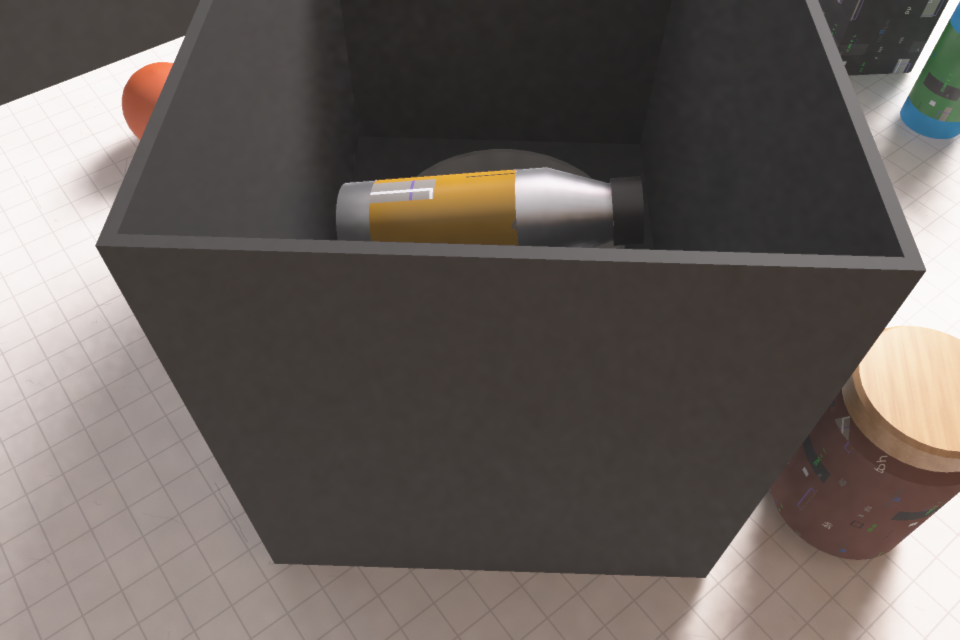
[request] Which sits in front relative to the camera, the bottle near (x=494, y=209) or the spot at pixel (x=601, y=76)? Use a full sentence.
[reply] Comparing how far the bottle near (x=494, y=209) and the spot at pixel (x=601, y=76) are from the camera, the nearer is the bottle near (x=494, y=209).
[request] Which is the more faraway one, the jar near (x=879, y=449) or the spot at pixel (x=152, y=99)? Use a full sentence.
[reply] From the camera's viewpoint, the farther of the jar near (x=879, y=449) and the spot at pixel (x=152, y=99) is the spot at pixel (x=152, y=99).
[request] The spot at pixel (x=737, y=11) or the spot at pixel (x=928, y=52): which one is nearer the camera? Use a full sentence.
[reply] Out of the spot at pixel (x=737, y=11) and the spot at pixel (x=928, y=52), closest to the camera is the spot at pixel (x=737, y=11).
[request] What's the extra depth of the spot at pixel (x=705, y=232) beyond the spot at pixel (x=727, y=460)? Use a full sentence.
[reply] Depth-wise, the spot at pixel (x=705, y=232) exceeds the spot at pixel (x=727, y=460) by 9.8cm.
[request] 52cm: is the spot at pixel (x=438, y=197) farther than that from the camera? Write 1 for yes and 0 for no.
[reply] 0
[request] Between the bottle near (x=494, y=209) and the spot at pixel (x=438, y=197), what's the distance? Use a full sentence.
[reply] The 3D distance between the bottle near (x=494, y=209) and the spot at pixel (x=438, y=197) comes to 2.5cm.
